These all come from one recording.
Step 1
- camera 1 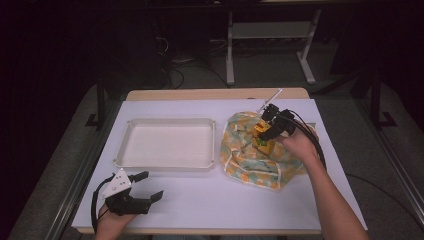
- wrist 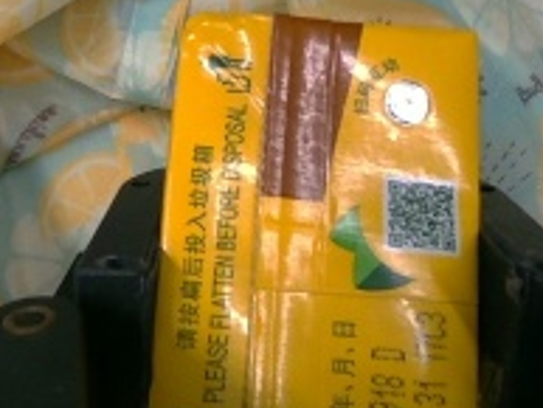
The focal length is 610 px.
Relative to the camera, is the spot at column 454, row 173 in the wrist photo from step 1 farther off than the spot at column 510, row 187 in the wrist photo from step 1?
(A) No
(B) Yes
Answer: A
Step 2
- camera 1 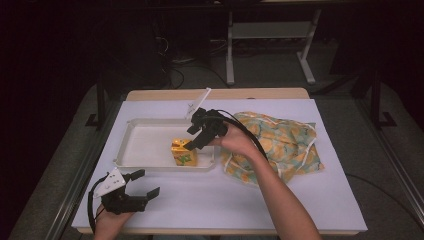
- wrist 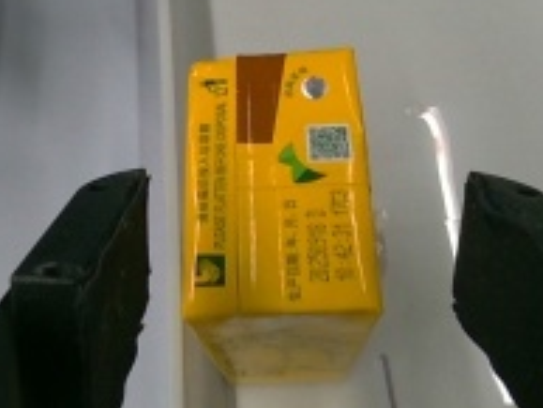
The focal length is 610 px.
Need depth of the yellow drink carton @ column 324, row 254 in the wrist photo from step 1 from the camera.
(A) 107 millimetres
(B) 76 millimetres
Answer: B
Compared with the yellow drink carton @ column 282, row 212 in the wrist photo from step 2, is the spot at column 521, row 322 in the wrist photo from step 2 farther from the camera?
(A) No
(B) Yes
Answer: A
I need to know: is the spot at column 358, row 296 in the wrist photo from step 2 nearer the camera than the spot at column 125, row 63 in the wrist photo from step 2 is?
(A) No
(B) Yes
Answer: B
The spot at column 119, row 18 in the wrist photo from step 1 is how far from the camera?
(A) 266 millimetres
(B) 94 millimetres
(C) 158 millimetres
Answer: C
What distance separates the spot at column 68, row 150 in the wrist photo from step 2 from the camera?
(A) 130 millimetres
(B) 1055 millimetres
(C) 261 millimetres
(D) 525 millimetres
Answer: C
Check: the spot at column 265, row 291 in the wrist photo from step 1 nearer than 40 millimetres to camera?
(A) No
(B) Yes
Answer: A
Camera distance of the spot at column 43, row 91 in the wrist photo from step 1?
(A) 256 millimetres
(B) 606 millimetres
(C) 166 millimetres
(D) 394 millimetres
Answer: C
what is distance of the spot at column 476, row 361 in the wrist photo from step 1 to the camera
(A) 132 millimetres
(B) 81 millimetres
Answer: B
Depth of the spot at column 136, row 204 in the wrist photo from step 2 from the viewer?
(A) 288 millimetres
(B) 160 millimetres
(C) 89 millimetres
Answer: C
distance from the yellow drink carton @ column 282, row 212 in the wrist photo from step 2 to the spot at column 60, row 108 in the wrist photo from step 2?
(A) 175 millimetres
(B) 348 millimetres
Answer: A
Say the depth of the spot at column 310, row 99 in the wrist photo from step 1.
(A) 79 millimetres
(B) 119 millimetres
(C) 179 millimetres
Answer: A
